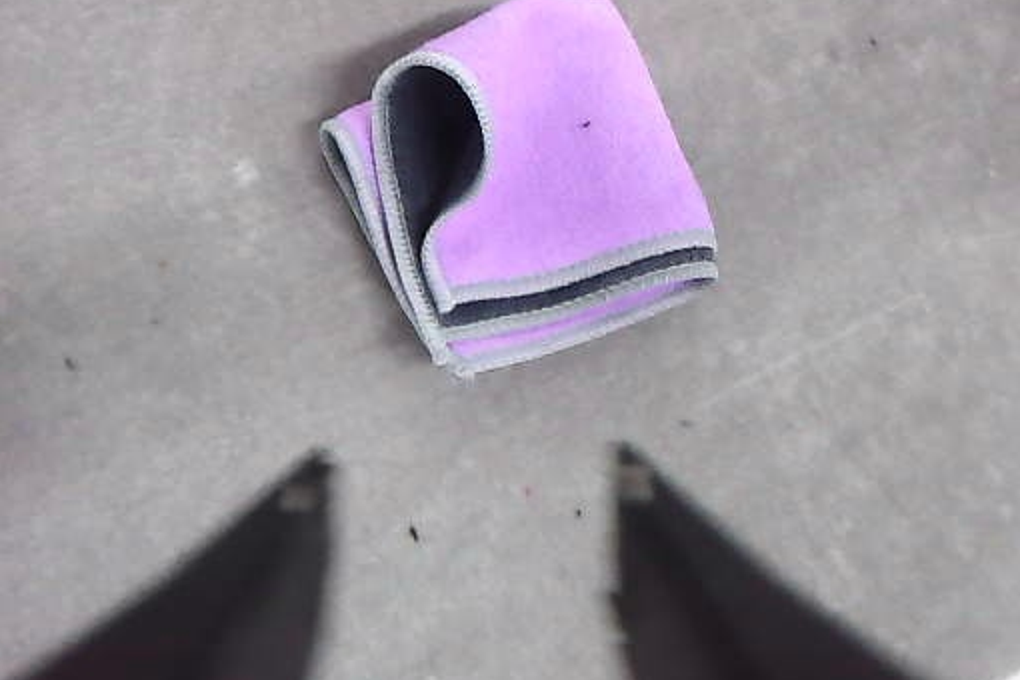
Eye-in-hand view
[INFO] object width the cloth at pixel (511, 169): 12.2 cm.
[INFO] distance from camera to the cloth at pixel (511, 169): 32.3 cm.
